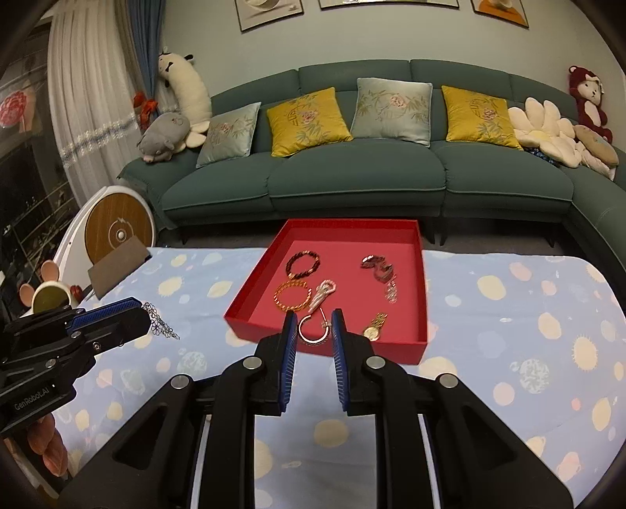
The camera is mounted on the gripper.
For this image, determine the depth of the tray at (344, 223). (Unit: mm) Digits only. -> 428
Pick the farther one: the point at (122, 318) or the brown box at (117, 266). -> brown box at (117, 266)
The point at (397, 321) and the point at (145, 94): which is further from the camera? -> point at (145, 94)
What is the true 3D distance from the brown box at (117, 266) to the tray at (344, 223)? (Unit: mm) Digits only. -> 618
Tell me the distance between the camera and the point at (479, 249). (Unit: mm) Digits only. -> 900
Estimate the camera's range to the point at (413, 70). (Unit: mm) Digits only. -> 1040
